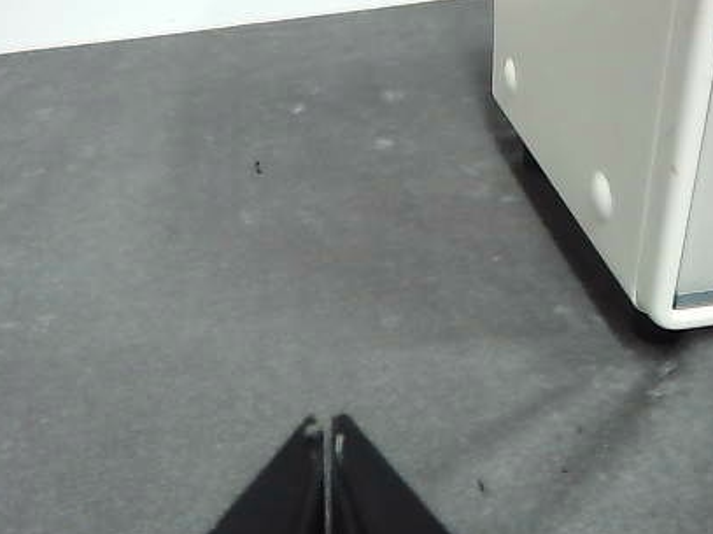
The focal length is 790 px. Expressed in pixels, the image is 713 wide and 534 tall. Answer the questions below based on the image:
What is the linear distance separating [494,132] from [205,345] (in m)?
0.234

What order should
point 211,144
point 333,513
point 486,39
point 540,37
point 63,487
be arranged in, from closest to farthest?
point 333,513, point 63,487, point 540,37, point 211,144, point 486,39

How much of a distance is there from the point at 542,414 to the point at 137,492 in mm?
142

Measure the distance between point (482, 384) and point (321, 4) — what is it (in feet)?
1.604

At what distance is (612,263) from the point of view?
29.7 centimetres

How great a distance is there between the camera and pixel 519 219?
39.1 centimetres

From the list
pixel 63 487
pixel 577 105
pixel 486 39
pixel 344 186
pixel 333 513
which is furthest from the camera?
pixel 486 39

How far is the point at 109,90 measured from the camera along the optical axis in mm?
591

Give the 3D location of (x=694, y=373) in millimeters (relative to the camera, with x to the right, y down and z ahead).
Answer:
(122, 39, 295)

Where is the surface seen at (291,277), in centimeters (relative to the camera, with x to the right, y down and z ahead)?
(-3.0, 0.5, 36.7)

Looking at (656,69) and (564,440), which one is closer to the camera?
(656,69)

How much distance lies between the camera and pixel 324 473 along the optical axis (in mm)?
100

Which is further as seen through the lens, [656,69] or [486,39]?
[486,39]

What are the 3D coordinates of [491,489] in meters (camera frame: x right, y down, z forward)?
(0.043, 0.071, 0.258)

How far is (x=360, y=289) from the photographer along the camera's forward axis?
0.354 metres

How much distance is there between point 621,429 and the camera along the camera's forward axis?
0.902 ft

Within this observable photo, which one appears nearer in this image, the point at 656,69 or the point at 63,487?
the point at 656,69

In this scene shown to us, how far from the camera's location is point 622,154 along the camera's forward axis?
0.899 ft

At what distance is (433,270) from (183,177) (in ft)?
0.579

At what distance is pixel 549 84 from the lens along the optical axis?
342mm

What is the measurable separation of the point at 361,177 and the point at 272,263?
3.59 inches

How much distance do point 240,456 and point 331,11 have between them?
515 mm

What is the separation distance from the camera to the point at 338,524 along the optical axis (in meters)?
0.094
